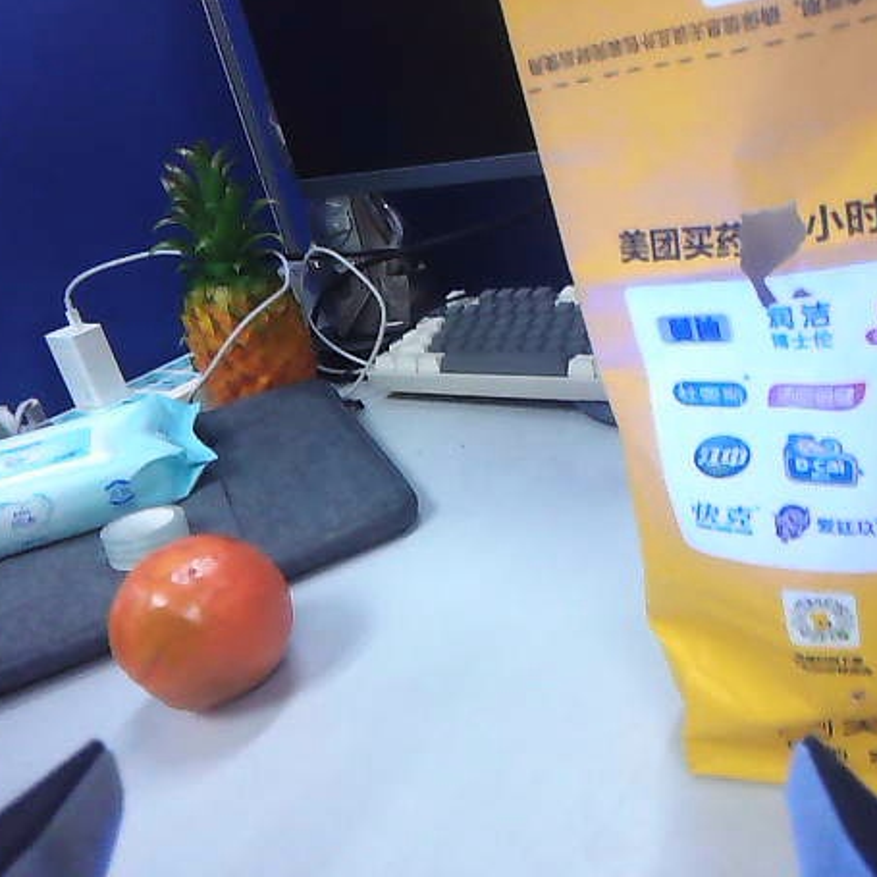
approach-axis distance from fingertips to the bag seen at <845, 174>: 131 millimetres
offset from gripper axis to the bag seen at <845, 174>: right by 74 millimetres; up by 25 millimetres
